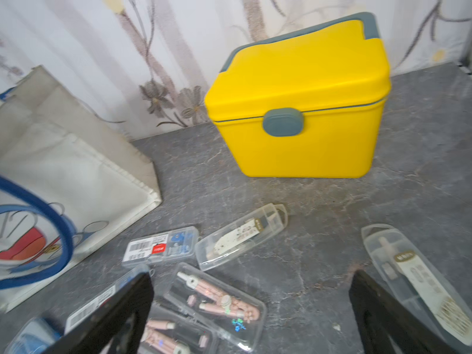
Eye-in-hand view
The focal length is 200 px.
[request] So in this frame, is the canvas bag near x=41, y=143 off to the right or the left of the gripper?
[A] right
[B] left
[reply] B
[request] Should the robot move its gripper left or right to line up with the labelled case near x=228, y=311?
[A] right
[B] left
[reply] B
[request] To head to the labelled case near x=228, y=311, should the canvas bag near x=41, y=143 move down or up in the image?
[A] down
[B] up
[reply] A
